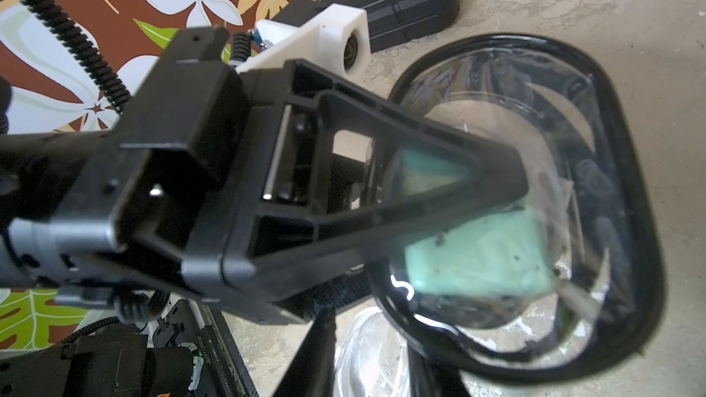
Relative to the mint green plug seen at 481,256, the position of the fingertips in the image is lower.
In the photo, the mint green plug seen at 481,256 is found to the right of the gripper.
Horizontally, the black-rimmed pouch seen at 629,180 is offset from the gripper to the right.
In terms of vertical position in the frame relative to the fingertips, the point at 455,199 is further up.
